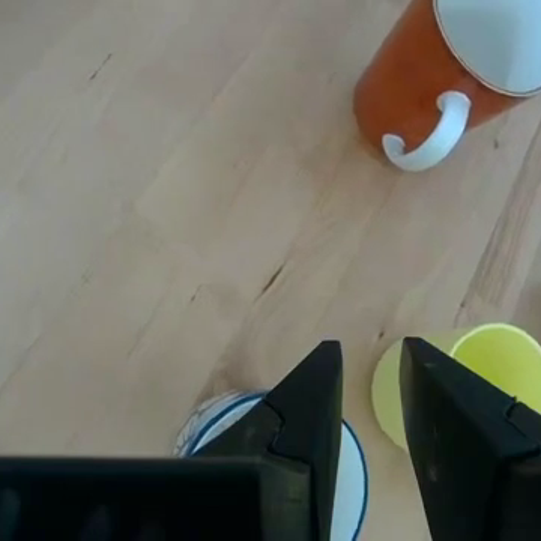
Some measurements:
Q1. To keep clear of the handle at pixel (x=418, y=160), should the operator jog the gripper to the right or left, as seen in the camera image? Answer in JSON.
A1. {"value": "left"}

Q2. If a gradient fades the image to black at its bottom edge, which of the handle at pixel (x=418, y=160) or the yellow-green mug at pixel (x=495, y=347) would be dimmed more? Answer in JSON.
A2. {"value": "the yellow-green mug"}

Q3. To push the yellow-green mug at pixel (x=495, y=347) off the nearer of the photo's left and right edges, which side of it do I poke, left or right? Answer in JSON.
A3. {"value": "left"}

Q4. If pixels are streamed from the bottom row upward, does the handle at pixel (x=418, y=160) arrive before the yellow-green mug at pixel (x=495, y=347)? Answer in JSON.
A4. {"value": "no"}

